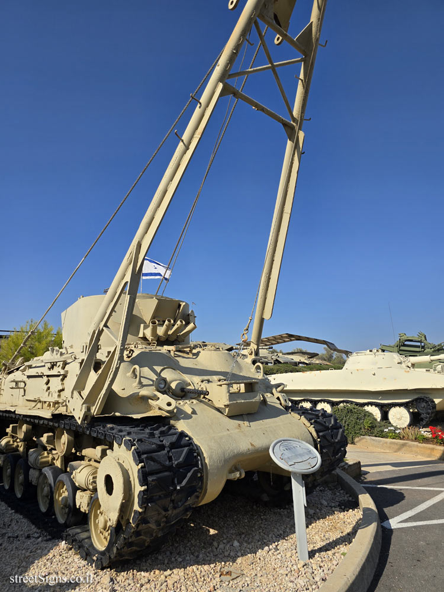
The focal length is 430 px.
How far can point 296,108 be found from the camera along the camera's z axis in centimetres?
795

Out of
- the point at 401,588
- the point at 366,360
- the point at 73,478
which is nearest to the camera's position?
the point at 401,588

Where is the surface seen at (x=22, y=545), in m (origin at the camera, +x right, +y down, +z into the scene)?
(-2.61, 3.26, 5.56)

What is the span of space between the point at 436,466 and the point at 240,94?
935 centimetres

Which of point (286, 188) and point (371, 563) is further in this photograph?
point (286, 188)

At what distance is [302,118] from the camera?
26.1 feet

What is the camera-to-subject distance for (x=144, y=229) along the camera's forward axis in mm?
5832

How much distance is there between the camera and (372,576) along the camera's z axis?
15.1ft

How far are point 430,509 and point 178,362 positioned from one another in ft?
15.4

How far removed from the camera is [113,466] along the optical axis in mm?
4395

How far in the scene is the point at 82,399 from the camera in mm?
5566

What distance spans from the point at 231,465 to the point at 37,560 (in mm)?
2584

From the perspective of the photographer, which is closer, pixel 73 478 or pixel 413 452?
pixel 73 478

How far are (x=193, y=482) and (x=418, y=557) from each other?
300cm

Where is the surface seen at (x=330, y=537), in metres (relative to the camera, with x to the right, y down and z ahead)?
(1.38, 3.06, 5.41)

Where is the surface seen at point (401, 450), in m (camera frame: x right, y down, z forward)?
(5.10, 4.39, 12.13)

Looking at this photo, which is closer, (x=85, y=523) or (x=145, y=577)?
(x=145, y=577)

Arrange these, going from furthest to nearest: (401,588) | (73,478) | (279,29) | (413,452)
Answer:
1. (413,452)
2. (279,29)
3. (73,478)
4. (401,588)

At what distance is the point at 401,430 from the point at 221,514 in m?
9.92

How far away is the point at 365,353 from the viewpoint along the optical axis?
16.7 m

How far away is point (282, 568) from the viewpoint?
15.1 ft

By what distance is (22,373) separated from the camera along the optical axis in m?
8.45

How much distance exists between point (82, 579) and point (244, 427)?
2.42m
